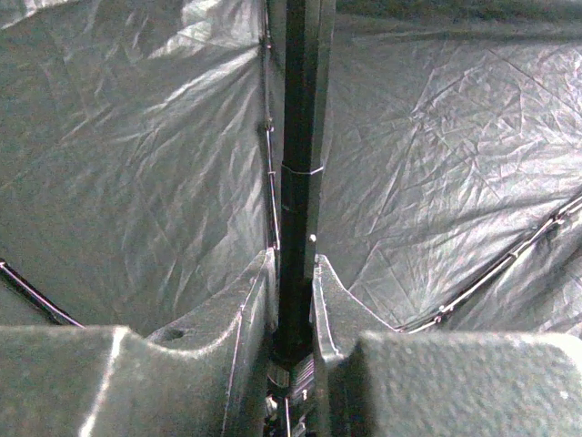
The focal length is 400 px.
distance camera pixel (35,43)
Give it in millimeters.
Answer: 398 millimeters
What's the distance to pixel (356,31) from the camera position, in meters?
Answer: 0.432 meters
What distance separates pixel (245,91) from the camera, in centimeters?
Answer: 38.1 centimeters
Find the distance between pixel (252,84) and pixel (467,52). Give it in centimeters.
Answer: 24.1 centimeters
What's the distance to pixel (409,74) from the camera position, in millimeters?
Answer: 411 millimeters
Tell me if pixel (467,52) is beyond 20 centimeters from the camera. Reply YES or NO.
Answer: YES
